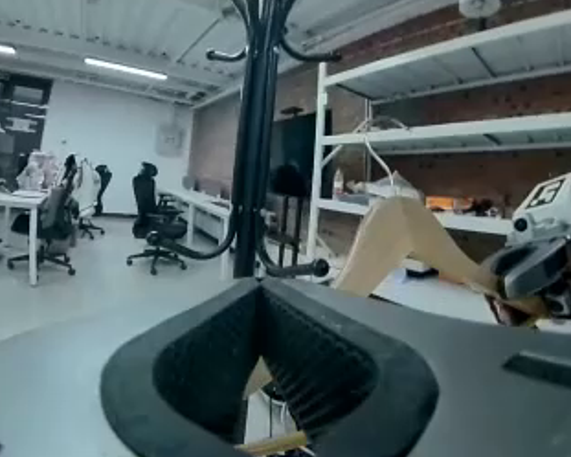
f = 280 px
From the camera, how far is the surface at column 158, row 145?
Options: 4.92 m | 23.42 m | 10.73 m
4.92 m
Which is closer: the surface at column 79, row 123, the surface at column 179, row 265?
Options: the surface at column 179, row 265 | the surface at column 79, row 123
the surface at column 179, row 265
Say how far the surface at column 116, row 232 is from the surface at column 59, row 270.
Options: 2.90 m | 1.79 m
1.79 m
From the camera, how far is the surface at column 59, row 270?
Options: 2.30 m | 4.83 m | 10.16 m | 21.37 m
2.30 m
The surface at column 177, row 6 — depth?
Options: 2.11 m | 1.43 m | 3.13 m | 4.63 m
2.11 m
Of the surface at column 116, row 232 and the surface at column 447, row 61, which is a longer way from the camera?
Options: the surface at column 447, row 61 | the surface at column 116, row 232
the surface at column 116, row 232
